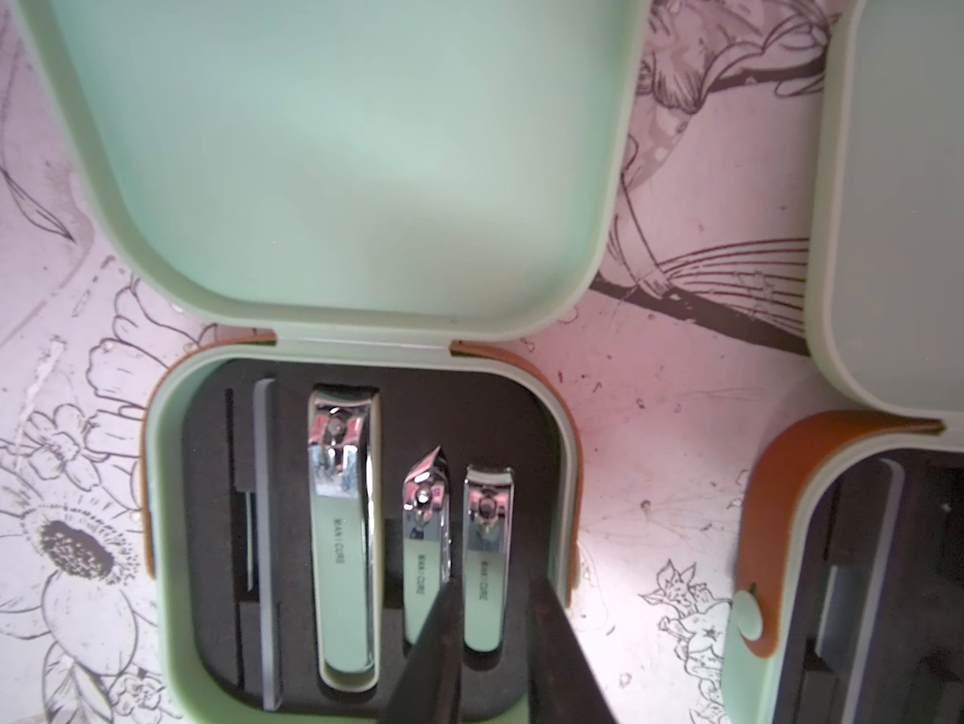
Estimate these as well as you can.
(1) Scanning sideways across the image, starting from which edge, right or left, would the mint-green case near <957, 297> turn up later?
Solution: left
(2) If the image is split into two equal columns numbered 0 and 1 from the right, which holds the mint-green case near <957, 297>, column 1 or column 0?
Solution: column 0
